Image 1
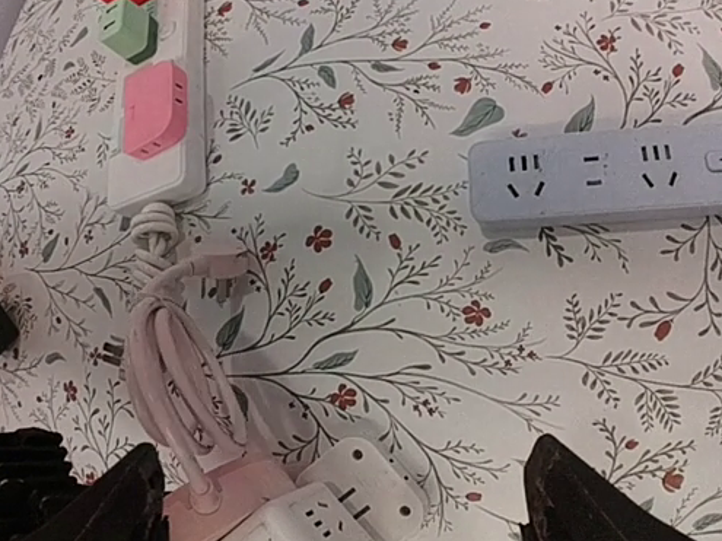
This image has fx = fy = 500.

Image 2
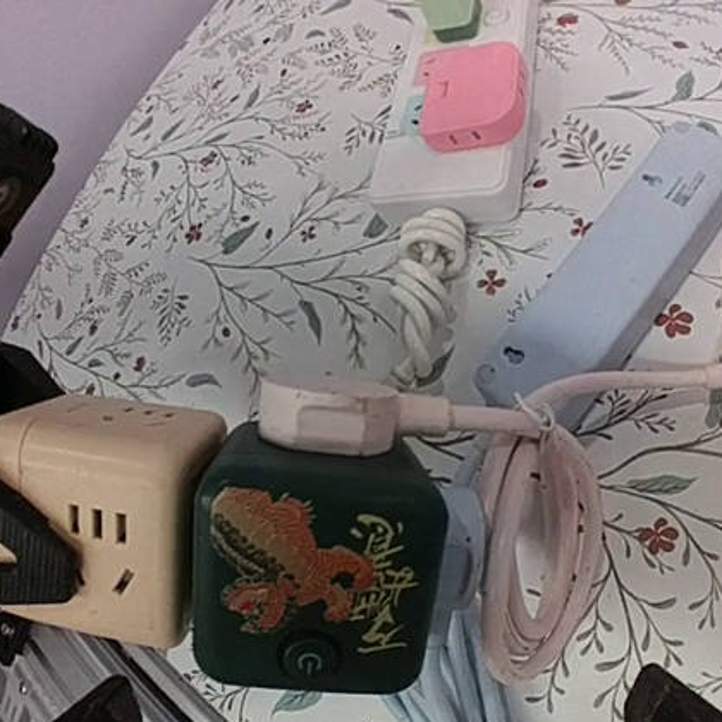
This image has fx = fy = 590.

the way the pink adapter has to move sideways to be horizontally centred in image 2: left.
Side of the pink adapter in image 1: left.
